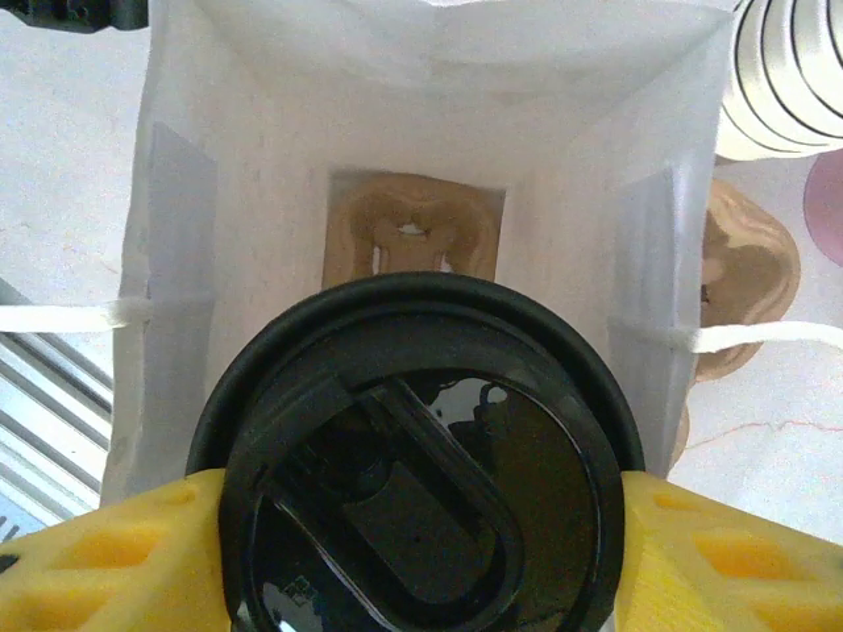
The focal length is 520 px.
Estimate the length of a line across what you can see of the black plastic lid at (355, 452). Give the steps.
Physical span: about 8.2 cm
Endpoints: (191, 452), (640, 452)
Span in pixels = 640 - 191 = 449 px
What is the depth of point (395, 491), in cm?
8.0
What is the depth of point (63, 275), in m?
0.356
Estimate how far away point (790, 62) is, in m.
0.205
